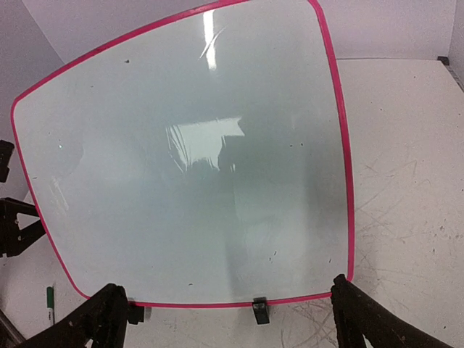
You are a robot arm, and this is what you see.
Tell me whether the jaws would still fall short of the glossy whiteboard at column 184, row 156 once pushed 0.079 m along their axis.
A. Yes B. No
A. Yes
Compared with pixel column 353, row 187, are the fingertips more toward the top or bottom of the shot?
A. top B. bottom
B. bottom
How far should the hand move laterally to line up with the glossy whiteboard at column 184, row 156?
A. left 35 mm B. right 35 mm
A. left 35 mm
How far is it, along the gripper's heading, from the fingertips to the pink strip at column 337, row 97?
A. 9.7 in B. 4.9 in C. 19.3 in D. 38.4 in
B. 4.9 in
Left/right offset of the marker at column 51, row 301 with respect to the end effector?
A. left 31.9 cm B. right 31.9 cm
A. left 31.9 cm
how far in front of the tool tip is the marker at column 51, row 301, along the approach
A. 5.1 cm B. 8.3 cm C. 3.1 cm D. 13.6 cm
D. 13.6 cm
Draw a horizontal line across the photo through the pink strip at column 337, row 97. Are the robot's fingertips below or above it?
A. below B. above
A. below
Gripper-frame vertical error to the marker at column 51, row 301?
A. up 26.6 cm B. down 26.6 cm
B. down 26.6 cm
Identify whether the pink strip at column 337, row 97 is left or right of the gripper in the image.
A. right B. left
A. right
